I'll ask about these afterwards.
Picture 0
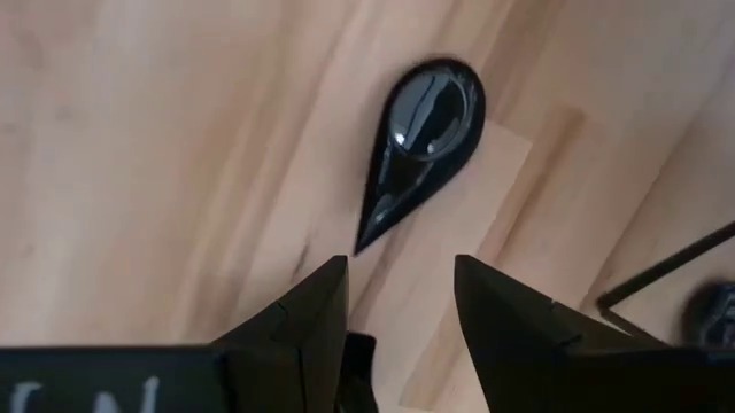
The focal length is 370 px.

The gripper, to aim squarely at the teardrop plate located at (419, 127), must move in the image up.
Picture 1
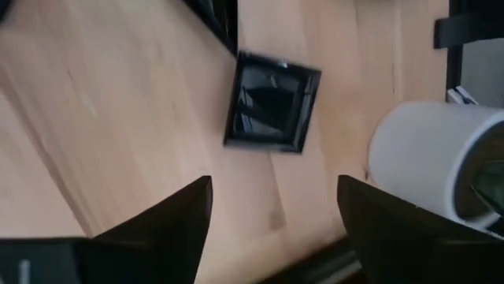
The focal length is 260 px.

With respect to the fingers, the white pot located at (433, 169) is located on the right.
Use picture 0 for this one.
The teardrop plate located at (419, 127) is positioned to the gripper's right.
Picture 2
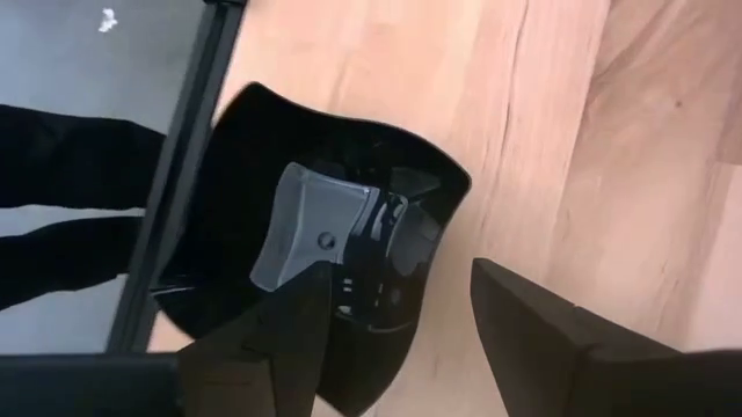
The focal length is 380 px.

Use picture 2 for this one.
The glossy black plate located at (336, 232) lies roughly 0.047m from the fingertips.
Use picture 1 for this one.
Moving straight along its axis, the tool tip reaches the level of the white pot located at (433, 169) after 0.066m.
